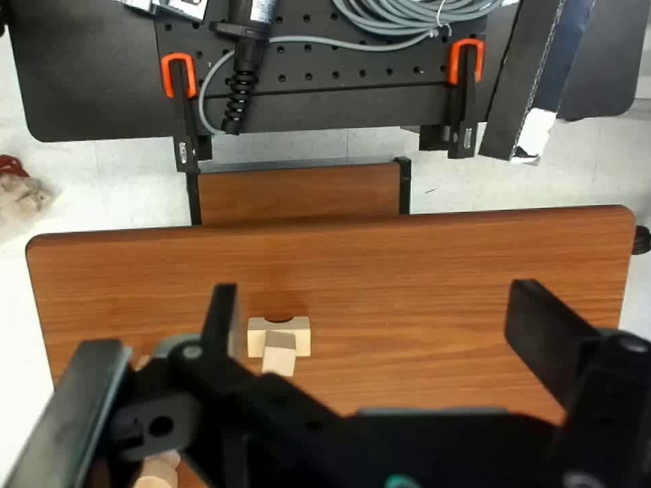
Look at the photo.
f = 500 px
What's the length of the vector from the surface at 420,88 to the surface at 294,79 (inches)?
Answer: 4.7 in
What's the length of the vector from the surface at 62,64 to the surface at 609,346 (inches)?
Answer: 19.3 in
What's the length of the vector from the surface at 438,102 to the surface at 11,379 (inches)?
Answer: 55.6 in
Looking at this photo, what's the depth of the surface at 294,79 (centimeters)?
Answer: 46.3 cm
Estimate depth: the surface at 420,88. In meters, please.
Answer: 0.478 m
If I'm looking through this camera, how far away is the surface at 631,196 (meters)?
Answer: 1.313 m
